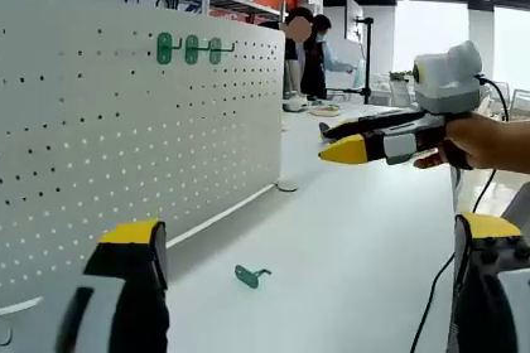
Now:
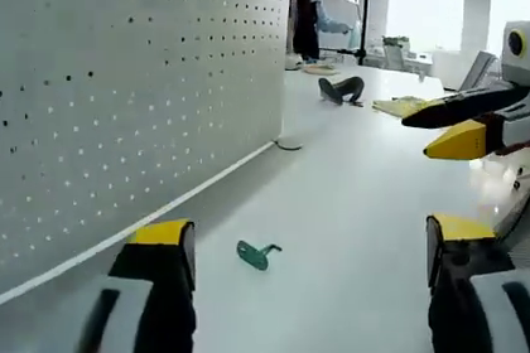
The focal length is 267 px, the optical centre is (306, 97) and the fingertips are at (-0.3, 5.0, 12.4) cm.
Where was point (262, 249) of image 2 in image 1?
[255, 272]
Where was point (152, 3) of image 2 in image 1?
[162, 76]
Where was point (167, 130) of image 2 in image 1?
[167, 181]
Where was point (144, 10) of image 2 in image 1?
[157, 83]
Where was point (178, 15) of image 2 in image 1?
[184, 84]
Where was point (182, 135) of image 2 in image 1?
[180, 186]
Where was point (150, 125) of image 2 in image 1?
[153, 177]
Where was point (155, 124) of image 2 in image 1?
[157, 176]
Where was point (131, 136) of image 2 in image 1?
[138, 186]
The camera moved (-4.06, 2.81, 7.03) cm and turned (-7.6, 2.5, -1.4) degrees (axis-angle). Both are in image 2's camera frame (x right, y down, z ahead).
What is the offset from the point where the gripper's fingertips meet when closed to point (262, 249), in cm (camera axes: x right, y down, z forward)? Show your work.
Same point in image 1: (255, 272)
Lens distortion: too large to triangulate
Depth ≈ 27.6 cm
Right of the camera ≈ -5.2 cm
Down from the camera ≈ 17.9 cm
From the fingertips = (right, down, depth) - fingertips = (-5.2, 17.9, 27.6) - (-0.3, 5.0, 12.4) = (-4.9, 12.9, 15.2) cm
Is that point where the fingertips would close? no
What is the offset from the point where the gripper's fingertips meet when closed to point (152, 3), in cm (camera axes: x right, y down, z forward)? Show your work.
Same point in image 1: (162, 76)
Lens distortion: too large to triangulate
Depth ≈ 24.8 cm
Right of the camera ≈ -17.3 cm
Down from the camera ≈ -10.5 cm
From the fingertips = (right, down, depth) - fingertips = (-17.3, -10.5, 24.8) - (-0.3, 5.0, 12.4) = (-17.0, -15.5, 12.4) cm
Is that point where the fingertips would close? no
